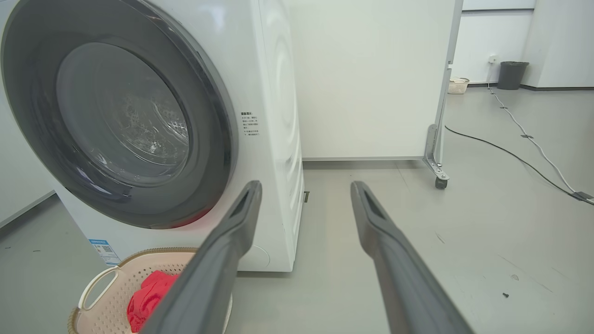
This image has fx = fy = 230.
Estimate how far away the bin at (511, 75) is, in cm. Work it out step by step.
Actual size: about 22.7 cm
Edges: (499, 73), (522, 77)
Size in pixels = sqrt((522 - 499)^2 + (77 - 73)^2) = 23 px
Distance from the camera = focal length * actual size / size in pixels = 230 * 22.7 / 23 = 227.0 cm
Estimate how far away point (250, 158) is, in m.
0.446
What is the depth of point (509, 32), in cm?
238.8
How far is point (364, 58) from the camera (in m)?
0.845
